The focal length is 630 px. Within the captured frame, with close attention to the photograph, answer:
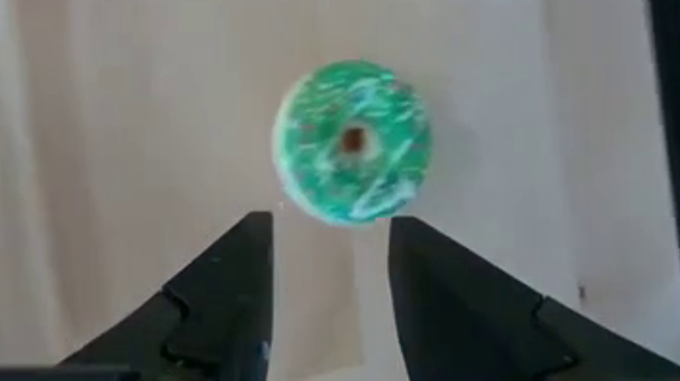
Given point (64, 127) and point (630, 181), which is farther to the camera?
point (630, 181)

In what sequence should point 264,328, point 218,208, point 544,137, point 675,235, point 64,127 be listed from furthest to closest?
point 675,235, point 544,137, point 218,208, point 64,127, point 264,328

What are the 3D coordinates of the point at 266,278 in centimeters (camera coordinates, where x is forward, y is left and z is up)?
(9.2, 1.1, -1.3)

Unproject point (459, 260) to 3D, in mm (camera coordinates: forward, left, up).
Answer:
(88, -16, -9)

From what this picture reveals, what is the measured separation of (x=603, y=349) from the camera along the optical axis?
0.066 m

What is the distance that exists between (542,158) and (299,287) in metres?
0.108

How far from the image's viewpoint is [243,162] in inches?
7.77

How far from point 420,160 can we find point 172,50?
0.085 m

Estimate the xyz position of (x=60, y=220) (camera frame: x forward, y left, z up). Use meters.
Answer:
(0.176, 0.081, -0.009)

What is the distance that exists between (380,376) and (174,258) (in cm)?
8.3

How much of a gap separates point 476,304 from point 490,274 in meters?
0.010

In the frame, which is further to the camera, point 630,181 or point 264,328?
point 630,181

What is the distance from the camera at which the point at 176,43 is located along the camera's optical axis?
186 mm

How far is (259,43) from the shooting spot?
0.648 feet

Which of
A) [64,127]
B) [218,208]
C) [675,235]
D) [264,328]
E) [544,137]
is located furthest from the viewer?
[675,235]

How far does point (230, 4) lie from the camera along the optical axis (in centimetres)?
19.3

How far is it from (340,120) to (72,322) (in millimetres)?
99

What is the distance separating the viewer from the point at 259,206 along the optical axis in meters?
0.200

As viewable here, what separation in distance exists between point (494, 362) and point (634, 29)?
236mm

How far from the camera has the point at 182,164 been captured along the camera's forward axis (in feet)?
0.621

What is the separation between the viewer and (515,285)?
80 mm

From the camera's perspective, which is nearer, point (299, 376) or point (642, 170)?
point (299, 376)

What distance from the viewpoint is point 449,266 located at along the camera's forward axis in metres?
0.086
